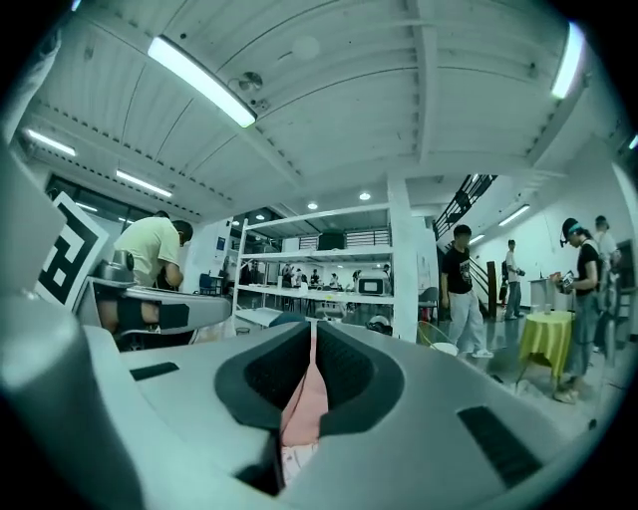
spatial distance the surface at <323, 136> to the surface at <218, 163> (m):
1.68
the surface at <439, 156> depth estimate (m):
1.59
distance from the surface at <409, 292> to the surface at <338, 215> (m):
1.03
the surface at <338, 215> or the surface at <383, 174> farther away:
surface at <383, 174>
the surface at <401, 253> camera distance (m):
1.33
